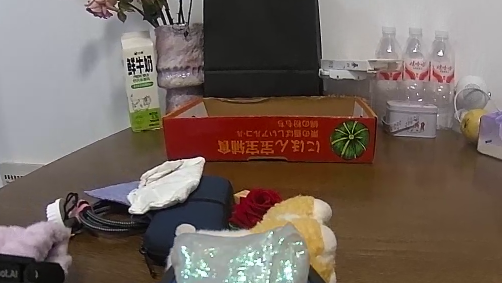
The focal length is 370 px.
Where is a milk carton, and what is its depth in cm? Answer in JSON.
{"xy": [141, 89], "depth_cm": 80.6}
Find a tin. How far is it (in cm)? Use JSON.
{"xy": [411, 119], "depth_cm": 67.5}
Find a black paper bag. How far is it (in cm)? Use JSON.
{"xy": [261, 34], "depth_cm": 73.1}
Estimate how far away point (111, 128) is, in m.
1.055
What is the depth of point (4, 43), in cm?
106.8
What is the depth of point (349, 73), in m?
0.699
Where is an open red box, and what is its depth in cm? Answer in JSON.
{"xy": [271, 134], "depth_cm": 54.2}
